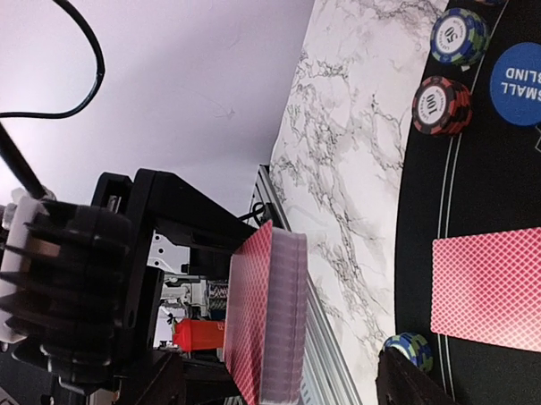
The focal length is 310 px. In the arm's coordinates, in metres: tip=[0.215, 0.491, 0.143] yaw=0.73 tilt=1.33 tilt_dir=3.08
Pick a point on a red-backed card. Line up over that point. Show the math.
Red-backed card: pixel (494, 279)
Going straight down, the gripper lands at: (282, 368)
Offset right in the image ≈ 0.001 m
Offset up in the image ≈ 0.027 m
Image right, in the arm's axes = (cos(yaw), sin(yaw)) = (cos(0.73), sin(0.73)) = (0.745, 0.667)
Image up, in the arm's axes = (-sin(yaw), cos(yaw)) = (-0.667, 0.745)
Move = offset right × image right + offset up × image up = 0.001 × (0.745, 0.667) + 0.027 × (-0.667, 0.745) = (-0.017, 0.021) m
Goal = tip + move = (0.215, 0.491) + (-0.017, 0.021) = (0.198, 0.512) m
Length of the move = √((-0.017)² + 0.021²) = 0.027 m
Lined up to begin with (within 0.02 m)? 0.027 ≥ 0.02, so no
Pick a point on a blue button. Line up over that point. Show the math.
Blue button: pixel (528, 80)
Going straight down, the gripper lands at: (282, 368)
Offset right in the image ≈ 0.058 m
Offset up in the image ≈ 0.121 m
Image right, in the arm's axes = (cos(yaw), sin(yaw)) = (cos(0.73), sin(0.73)) = (0.745, 0.667)
Image up, in the arm's axes = (-sin(yaw), cos(yaw)) = (-0.667, 0.745)
Move = offset right × image right + offset up × image up = 0.058 × (0.745, 0.667) + 0.121 × (-0.667, 0.745) = (-0.037, 0.129) m
Goal = tip + move = (0.215, 0.491) + (-0.037, 0.129) = (0.178, 0.620) m
Length of the move = √((-0.037)² + 0.129²) = 0.134 m
Lined up to begin with (within 0.02 m)? 0.134 ≥ 0.02, so no
